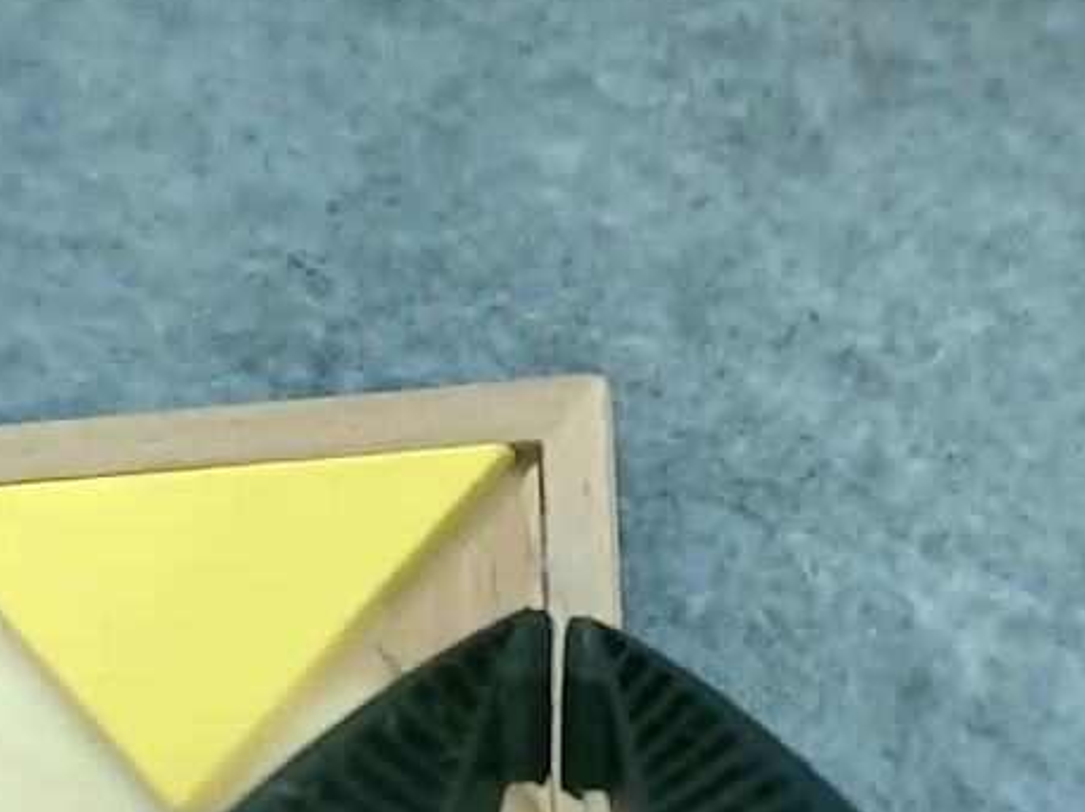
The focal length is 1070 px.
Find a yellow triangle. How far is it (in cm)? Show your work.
Pixel: (181, 599)
Edge pixels: (208, 468), (233, 764)
Apparent span = √((233 - 208)² + (764 - 468)²) = 297 px
Physical span ≈ 4.3 cm
Depth = focal length × physical span / apparent span = 1070 × 4.3 / 297 = 15.5 cm
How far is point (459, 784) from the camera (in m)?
0.097
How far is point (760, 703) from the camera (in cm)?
14.9
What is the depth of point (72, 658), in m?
0.155
